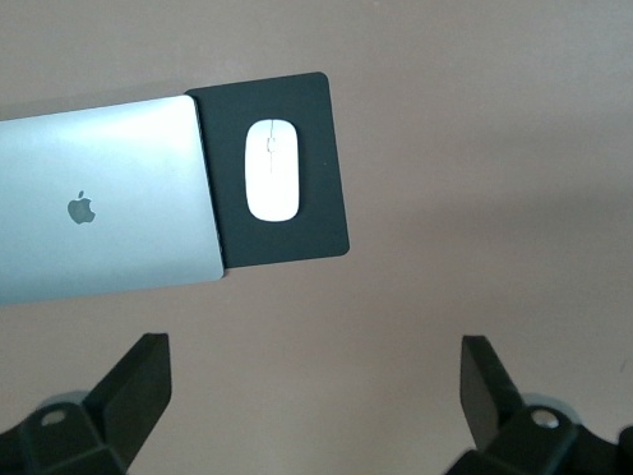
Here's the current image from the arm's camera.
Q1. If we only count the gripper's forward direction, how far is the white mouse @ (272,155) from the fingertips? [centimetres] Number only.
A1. 37.9

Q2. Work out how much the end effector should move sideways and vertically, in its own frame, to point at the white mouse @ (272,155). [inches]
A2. left 2.8, up 2.0

